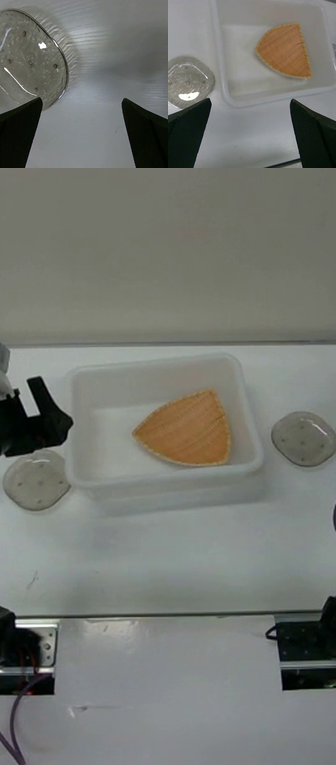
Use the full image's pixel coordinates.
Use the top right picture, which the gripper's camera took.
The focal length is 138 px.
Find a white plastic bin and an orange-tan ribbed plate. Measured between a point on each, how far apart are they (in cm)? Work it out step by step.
White plastic bin: at (248, 101), depth ≈ 33.3 cm
Orange-tan ribbed plate: at (286, 49), depth ≈ 52.7 cm
Offset in the image plane ≈ 22.5 cm
Depth offset = 52.7 − 33.3 = 19.4 cm
Total distance = √(offset in the image plane² + depth offset²) = √(22.5² + 19.4²) = 29.7 cm
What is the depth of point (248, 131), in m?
0.45
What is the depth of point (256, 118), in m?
0.46
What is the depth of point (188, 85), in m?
0.40
